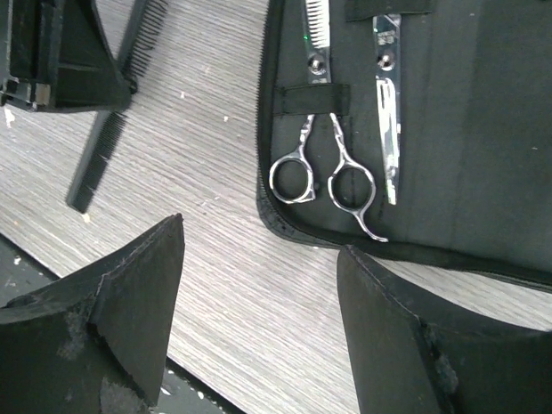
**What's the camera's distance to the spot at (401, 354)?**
Its depth is about 7.9 cm.

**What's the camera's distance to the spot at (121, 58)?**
Its depth is about 25.7 cm.

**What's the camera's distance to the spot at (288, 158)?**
Its depth is about 21.8 cm.

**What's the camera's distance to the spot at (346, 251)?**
Its depth is about 13.4 cm.

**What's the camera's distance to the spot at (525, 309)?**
Its depth is about 19.3 cm.

